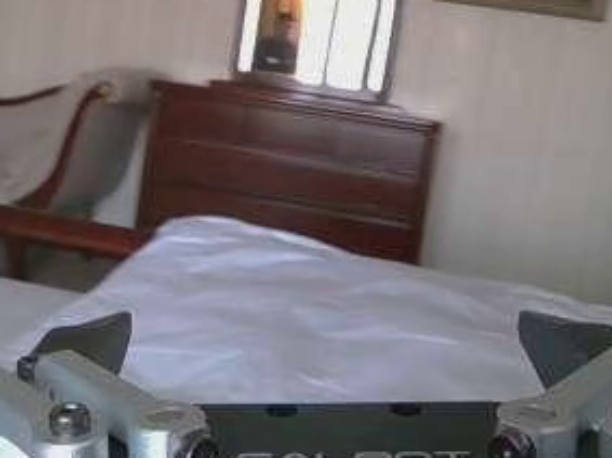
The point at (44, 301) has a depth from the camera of 1.73 m.
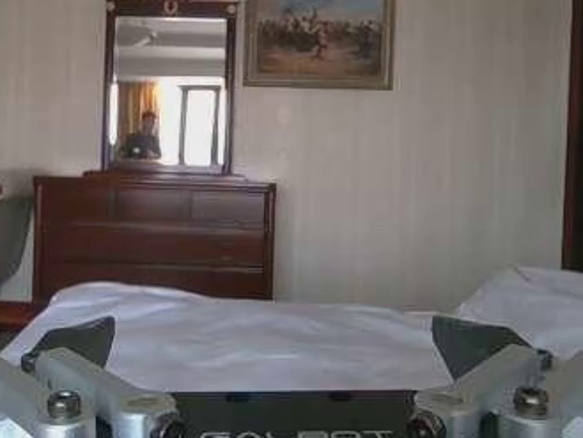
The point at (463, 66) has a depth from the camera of 3.65 m.
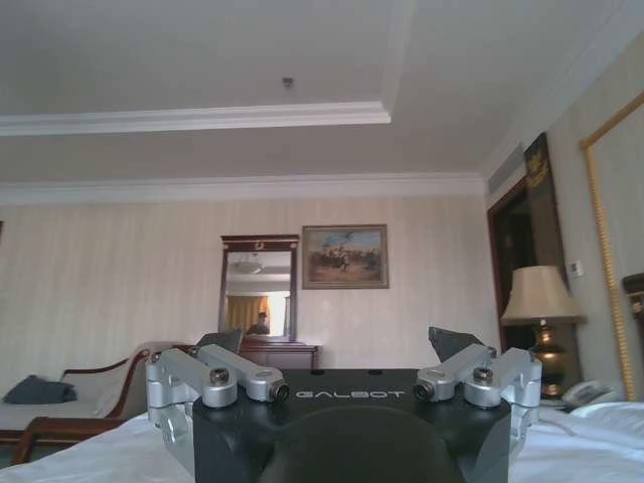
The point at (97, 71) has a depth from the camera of 2.48 m.
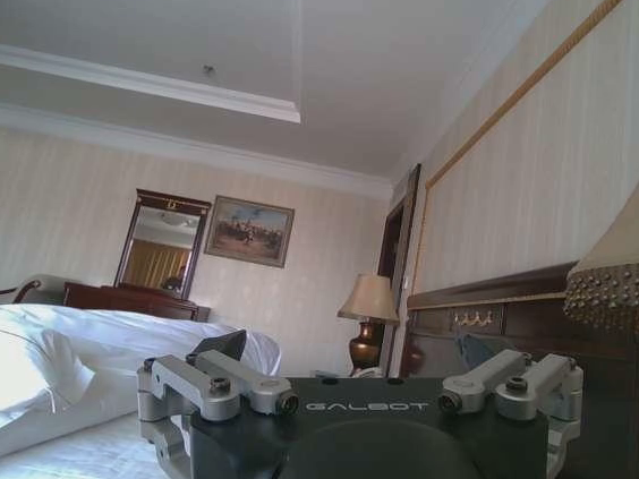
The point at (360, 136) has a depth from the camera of 3.59 m.
